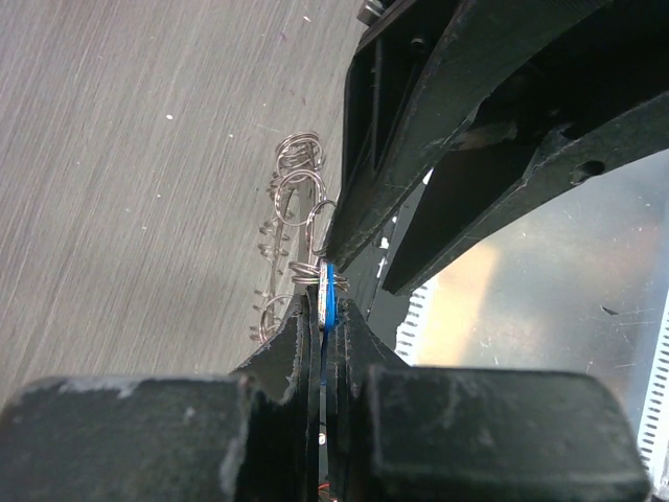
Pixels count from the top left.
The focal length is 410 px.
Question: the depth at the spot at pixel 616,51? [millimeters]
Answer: Depth: 106 millimeters.

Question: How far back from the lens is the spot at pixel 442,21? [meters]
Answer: Its depth is about 0.116 meters.

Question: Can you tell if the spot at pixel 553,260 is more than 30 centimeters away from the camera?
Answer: yes

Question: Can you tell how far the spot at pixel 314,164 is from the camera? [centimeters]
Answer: Depth: 43.9 centimeters.

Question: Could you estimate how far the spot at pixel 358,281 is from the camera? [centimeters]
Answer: The spot at pixel 358,281 sits about 44.9 centimeters away.

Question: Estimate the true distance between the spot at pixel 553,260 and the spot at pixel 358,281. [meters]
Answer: Best guess: 0.257 meters.

